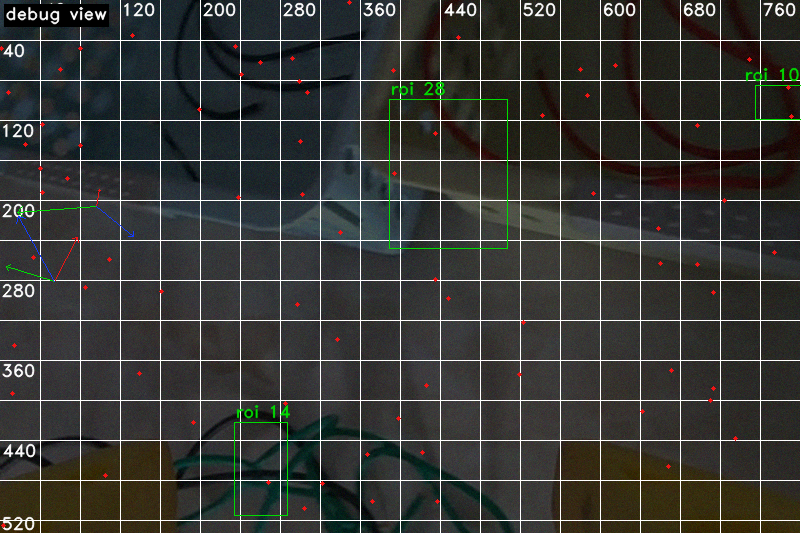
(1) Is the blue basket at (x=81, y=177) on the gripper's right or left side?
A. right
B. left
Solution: B.
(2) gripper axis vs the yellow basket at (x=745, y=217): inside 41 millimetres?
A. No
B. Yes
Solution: A.
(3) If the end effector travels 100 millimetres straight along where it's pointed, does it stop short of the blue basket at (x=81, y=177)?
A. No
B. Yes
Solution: B.
